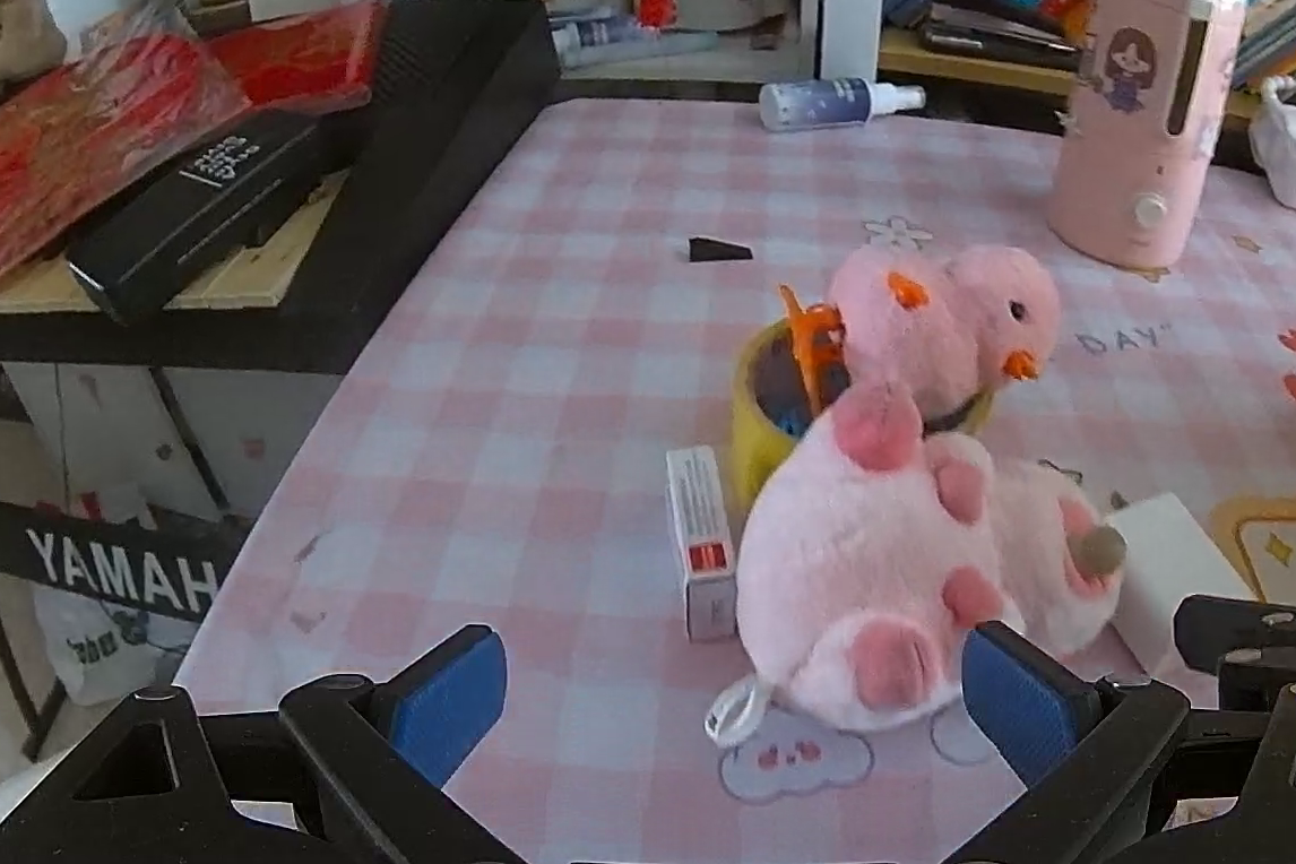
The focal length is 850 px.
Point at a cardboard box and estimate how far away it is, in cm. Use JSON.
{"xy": [692, 475], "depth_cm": 26.2}
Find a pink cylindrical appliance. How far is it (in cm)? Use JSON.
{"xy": [1164, 36], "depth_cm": 33.7}
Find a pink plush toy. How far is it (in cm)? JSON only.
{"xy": [969, 322], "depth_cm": 24.9}
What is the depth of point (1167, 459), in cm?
31.4
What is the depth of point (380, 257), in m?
0.387
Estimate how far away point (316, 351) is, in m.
0.374
